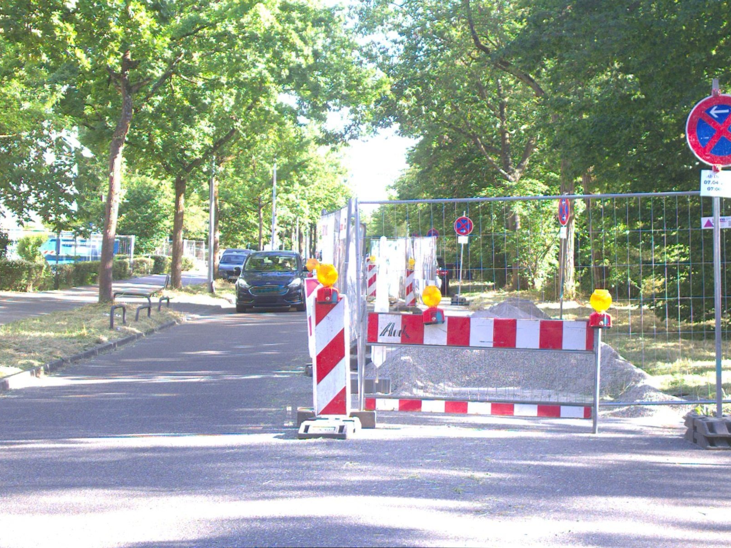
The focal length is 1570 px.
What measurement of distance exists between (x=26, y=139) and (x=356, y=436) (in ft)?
115

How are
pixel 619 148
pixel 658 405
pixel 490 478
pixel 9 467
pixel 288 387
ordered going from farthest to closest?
pixel 619 148
pixel 288 387
pixel 658 405
pixel 9 467
pixel 490 478

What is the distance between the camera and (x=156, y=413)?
15.4 meters

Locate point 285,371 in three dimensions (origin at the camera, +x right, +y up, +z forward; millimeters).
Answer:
(-1059, -1272, 20647)

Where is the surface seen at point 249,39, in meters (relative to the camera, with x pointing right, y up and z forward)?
(-2.62, 5.27, 35.32)

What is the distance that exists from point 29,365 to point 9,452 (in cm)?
765

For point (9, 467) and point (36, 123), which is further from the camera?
point (36, 123)

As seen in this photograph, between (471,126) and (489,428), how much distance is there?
4225cm

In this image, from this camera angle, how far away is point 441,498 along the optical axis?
32.4 ft

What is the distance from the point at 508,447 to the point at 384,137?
42.2 meters

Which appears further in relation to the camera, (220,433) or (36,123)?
(36,123)

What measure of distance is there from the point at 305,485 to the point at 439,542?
2.17 m

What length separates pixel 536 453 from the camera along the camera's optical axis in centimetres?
1231

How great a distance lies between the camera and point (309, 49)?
39.8m

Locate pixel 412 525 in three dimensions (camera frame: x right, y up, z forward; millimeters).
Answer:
(268, -1414, 8876)

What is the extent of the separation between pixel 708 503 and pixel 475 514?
1.68 meters

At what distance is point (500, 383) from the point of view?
18.3 meters

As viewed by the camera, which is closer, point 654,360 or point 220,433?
point 220,433

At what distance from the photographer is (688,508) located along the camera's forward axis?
9.73 m

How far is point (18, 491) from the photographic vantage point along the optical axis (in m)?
10.3

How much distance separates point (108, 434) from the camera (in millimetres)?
13743

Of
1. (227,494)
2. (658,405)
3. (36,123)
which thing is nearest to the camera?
(227,494)

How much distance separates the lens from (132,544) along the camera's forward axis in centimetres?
829
